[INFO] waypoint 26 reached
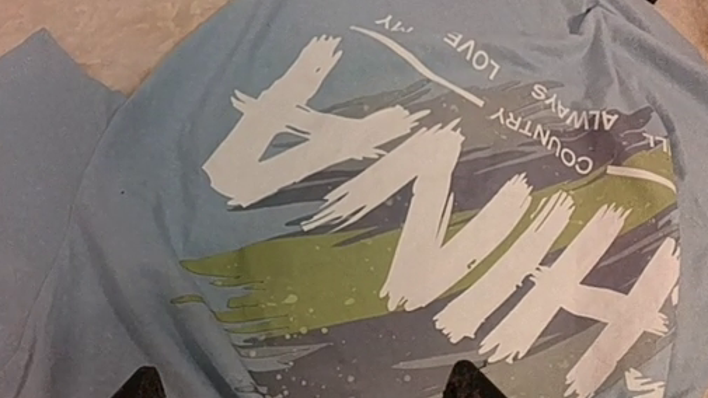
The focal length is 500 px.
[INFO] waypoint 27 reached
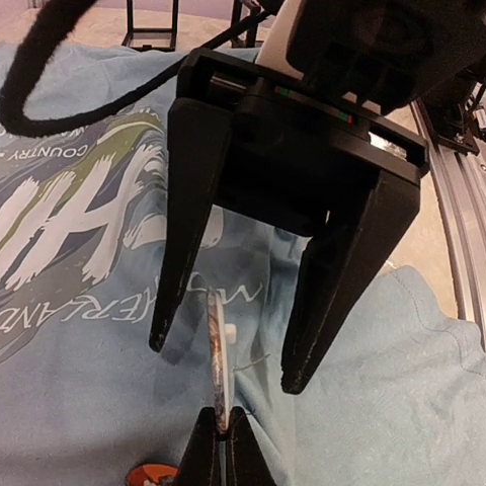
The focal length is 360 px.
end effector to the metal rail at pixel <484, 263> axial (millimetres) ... 147
